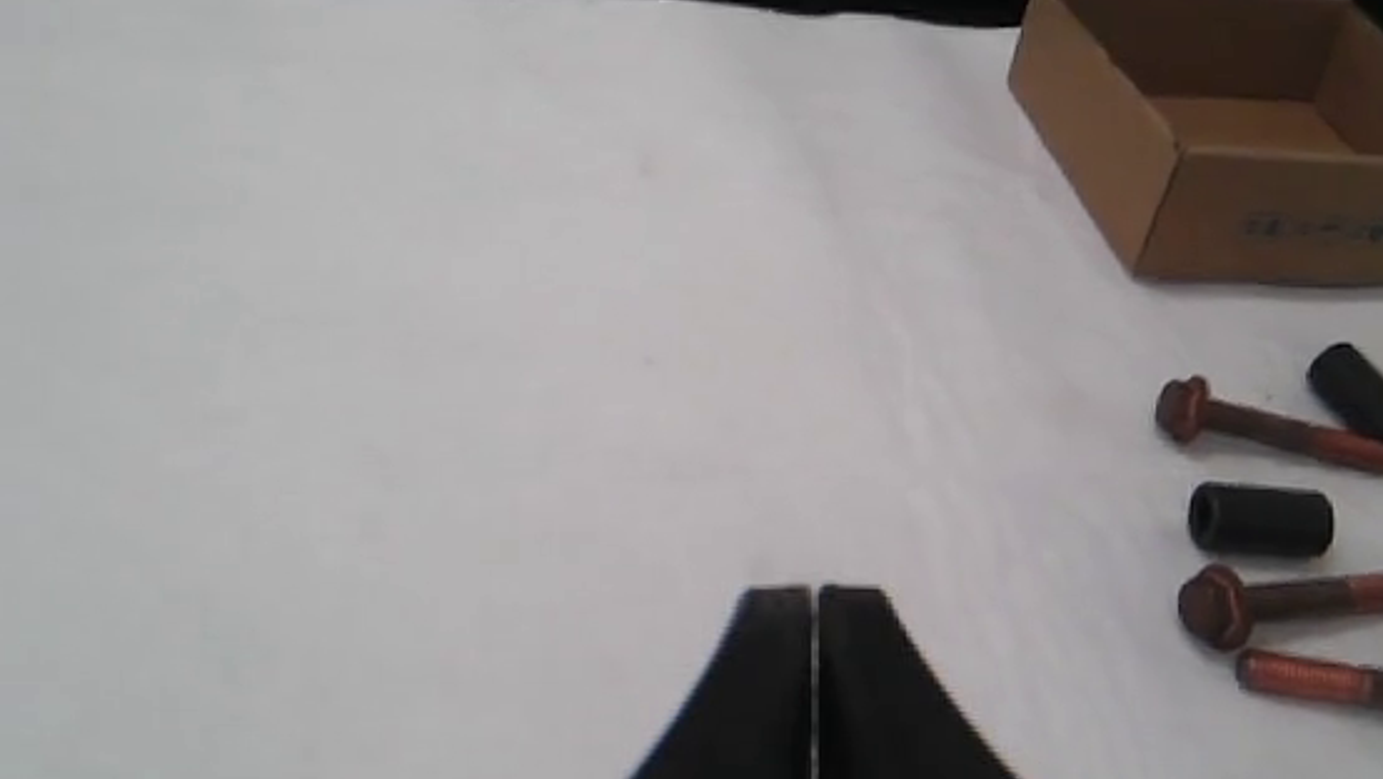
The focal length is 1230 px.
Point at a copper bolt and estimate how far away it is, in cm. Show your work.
Pixel: (1184, 410)
Edges: (1156, 405), (1366, 438)
Apparent size = √((1366 − 1156)² + (438 − 405)²) = 213 px
Actual size ≈ 6.4 cm
Depth = focal length × actual size / apparent size = 1230 × 6.4 / 213 = 37.0 cm
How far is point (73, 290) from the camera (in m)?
0.364
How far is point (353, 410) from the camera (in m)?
0.345
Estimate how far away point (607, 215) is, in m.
0.426
